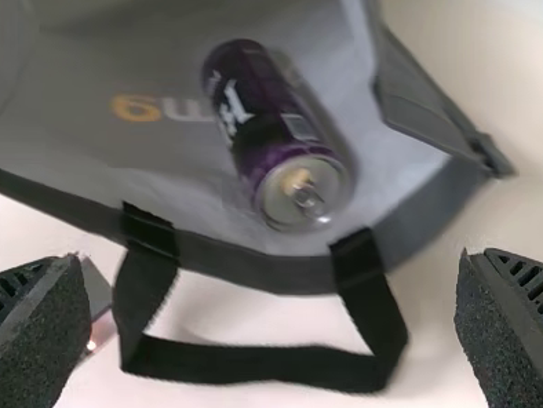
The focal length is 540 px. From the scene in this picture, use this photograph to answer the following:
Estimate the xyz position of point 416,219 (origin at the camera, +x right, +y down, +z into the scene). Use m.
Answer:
(0.075, 0.008, 0.274)

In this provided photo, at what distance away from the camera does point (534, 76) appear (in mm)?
391

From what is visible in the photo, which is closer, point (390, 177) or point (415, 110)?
point (415, 110)

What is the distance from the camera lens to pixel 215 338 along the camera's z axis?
0.339m

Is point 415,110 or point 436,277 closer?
point 415,110

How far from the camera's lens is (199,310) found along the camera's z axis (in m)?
0.353

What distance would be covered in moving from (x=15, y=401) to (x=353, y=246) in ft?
0.745

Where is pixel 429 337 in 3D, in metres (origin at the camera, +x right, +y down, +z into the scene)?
(0.092, 0.077, 0.306)

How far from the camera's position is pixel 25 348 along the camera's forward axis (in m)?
0.090

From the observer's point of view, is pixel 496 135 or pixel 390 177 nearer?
pixel 390 177

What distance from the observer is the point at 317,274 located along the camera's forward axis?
0.301 m

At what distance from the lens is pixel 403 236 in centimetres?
27.8

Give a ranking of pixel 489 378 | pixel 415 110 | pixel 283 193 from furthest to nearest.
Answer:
pixel 283 193 > pixel 415 110 > pixel 489 378

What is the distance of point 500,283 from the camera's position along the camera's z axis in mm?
96

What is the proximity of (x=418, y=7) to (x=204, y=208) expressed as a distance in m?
0.280

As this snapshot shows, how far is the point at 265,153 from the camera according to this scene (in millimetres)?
294

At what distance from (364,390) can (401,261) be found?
0.261 feet

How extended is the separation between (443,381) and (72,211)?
0.211 meters

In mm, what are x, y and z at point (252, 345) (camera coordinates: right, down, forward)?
(-11, 87, 331)

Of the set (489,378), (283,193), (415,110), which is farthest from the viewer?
(283,193)

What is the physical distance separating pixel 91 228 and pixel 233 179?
0.118 m

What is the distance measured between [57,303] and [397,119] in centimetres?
15.3

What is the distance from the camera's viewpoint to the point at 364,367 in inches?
11.94
